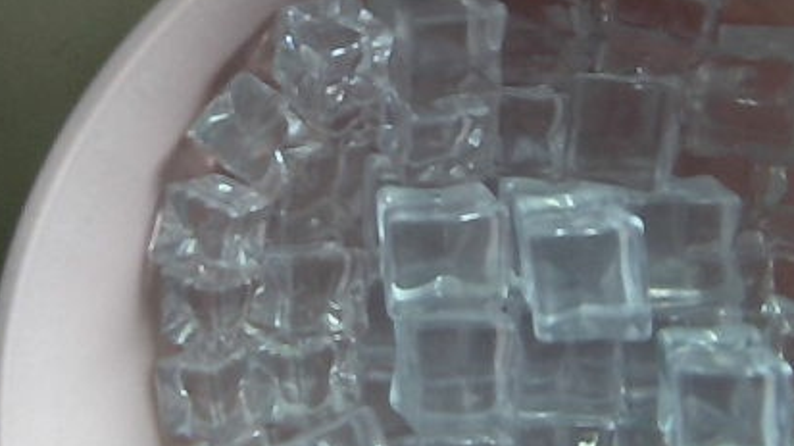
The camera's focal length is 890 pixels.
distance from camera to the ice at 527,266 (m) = 0.18
